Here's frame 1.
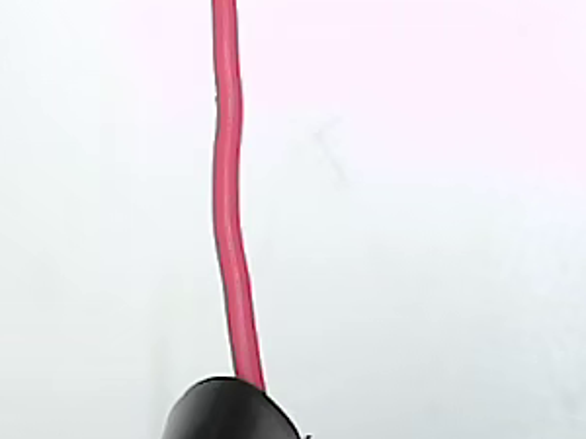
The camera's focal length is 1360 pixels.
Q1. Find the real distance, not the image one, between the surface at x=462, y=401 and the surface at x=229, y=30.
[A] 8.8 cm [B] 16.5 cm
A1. [A]

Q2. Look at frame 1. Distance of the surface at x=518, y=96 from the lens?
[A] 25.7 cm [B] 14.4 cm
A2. [A]

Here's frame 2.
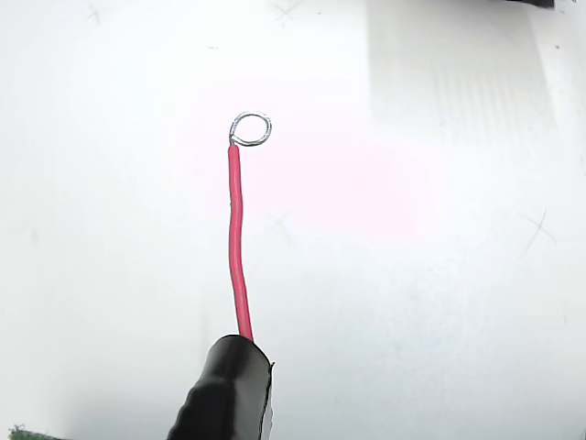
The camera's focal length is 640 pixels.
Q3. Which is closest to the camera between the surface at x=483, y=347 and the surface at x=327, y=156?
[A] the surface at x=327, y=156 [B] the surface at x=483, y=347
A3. [B]

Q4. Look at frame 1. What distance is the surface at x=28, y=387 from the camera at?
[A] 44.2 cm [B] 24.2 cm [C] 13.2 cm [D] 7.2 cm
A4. [B]

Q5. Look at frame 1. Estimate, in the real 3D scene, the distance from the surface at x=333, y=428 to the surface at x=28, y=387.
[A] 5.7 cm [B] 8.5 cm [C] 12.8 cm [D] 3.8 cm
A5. [A]

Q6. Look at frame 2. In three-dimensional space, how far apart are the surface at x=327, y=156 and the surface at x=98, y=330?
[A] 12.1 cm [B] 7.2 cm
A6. [A]

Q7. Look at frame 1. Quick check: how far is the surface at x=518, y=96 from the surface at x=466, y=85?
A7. 1.0 cm

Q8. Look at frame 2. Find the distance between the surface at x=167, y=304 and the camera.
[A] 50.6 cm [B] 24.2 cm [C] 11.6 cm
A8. [B]

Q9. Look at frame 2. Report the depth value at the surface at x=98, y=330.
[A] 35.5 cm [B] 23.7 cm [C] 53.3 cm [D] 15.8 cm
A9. [B]

